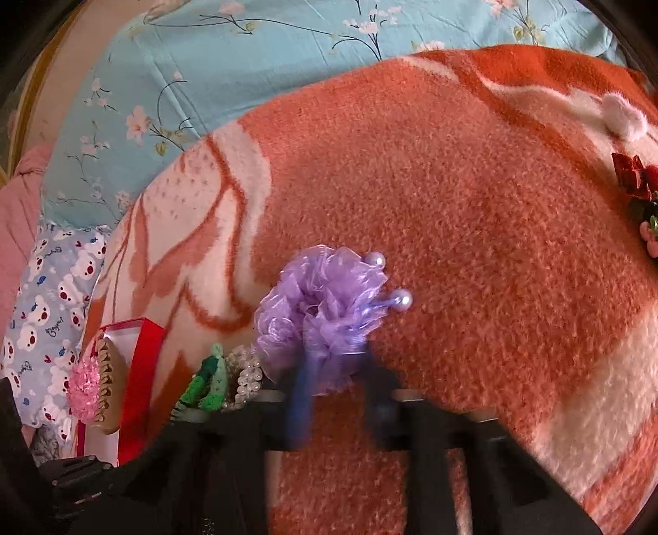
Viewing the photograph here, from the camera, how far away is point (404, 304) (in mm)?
120

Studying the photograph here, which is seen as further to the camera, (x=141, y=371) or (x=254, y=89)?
(x=254, y=89)

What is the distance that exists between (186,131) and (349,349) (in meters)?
0.387

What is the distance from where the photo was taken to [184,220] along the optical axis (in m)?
0.289

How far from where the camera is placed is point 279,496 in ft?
0.337

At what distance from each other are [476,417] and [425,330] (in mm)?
52

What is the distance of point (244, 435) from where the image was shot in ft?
0.198

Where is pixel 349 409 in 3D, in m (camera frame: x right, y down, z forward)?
(0.008, 0.062, 0.114)

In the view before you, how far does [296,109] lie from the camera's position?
22.9cm

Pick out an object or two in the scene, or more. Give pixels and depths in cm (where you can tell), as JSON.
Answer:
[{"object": "purple organza flower scrunchie", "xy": [321, 296], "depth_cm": 12.2}, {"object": "red-black hair tie", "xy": [642, 198]}]

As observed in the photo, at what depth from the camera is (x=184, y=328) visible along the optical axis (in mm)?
215

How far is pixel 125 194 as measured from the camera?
1.148ft

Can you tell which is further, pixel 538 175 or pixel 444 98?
pixel 444 98

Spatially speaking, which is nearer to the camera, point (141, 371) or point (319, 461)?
point (319, 461)

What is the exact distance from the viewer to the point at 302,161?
232 millimetres

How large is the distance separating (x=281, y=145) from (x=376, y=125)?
10.4cm

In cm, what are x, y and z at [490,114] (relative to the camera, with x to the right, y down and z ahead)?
(13.3, -14.2, 14.9)

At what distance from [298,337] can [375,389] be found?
0.167 ft
